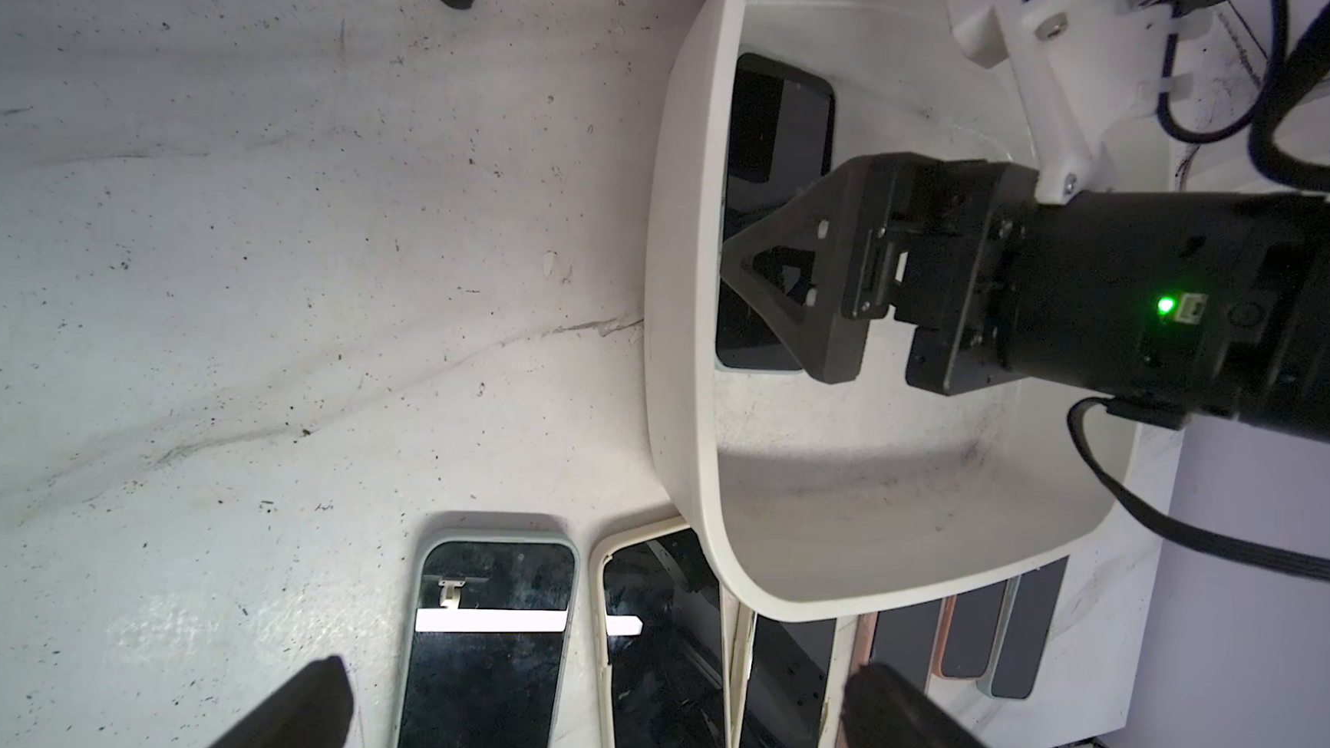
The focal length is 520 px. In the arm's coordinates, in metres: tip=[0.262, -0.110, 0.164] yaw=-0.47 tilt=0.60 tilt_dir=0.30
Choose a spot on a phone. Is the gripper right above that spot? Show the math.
Phone: at (490, 607)
Where the gripper would land: (456, 500)
Gap right in the picture ≈ 0.012 m
Gap up in the picture ≈ -0.046 m
Picture right, in the arm's axes = (cos(yaw), sin(yaw)) = (cos(-0.47), sin(-0.47)) = (0.892, -0.453)
Picture up, in the arm's axes = (-sin(yaw), cos(yaw)) = (0.453, 0.892)
Move = gap right × picture right + gap up × picture up = 0.012 × (0.892, -0.453) + (-0.046) × (0.453, 0.892) = (-0.010, -0.046) m
Goal = tip + move = (0.262, -0.110) + (-0.010, -0.046) = (0.252, -0.156) m
Distance to move = √((-0.010)² + (-0.046)²) = 0.047 m
Lined up (within 0.02 m)? 0.047 ≥ 0.02, so no
